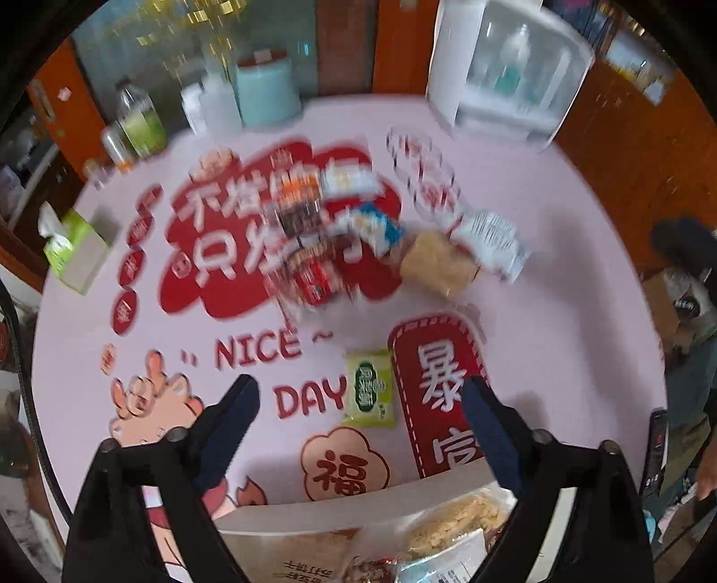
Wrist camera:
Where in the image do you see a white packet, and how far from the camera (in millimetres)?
<490, 242>, 280 millimeters
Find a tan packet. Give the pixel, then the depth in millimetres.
<436, 263>, 269 millimeters
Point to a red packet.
<313, 277>
